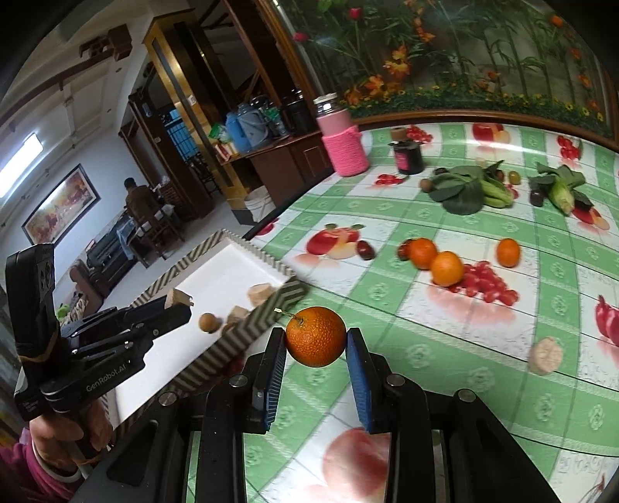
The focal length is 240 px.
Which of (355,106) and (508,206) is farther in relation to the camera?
(355,106)

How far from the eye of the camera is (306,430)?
162mm

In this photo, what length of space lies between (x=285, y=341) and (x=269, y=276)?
0.209 meters

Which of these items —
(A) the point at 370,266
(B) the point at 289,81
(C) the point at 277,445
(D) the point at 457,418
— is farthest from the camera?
(B) the point at 289,81

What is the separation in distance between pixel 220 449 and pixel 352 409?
14.1 cm

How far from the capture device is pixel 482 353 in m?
0.151

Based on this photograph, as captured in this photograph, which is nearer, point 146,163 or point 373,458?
point 373,458

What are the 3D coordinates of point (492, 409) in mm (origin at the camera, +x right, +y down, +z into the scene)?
(133, 99, 116)

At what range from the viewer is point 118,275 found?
3.281 metres

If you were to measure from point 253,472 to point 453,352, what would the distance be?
19.5 centimetres

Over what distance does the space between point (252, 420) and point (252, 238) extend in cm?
39.4

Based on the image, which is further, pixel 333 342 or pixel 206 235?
pixel 206 235

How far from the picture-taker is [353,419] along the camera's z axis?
157 millimetres

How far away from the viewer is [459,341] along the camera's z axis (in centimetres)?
16.9

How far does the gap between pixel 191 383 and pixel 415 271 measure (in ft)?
0.884

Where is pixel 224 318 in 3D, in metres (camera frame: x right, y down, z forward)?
(-0.111, 0.055, 0.289)

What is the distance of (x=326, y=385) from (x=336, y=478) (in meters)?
0.082

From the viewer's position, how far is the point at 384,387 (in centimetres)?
7.5

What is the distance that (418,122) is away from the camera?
0.934 meters

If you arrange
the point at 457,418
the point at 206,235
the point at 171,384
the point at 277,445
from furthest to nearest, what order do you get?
the point at 206,235, the point at 171,384, the point at 277,445, the point at 457,418

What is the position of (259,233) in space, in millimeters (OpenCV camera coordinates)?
(-97, -78, 432)

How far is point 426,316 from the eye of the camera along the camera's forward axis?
200 millimetres

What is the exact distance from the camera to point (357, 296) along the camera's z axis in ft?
0.821
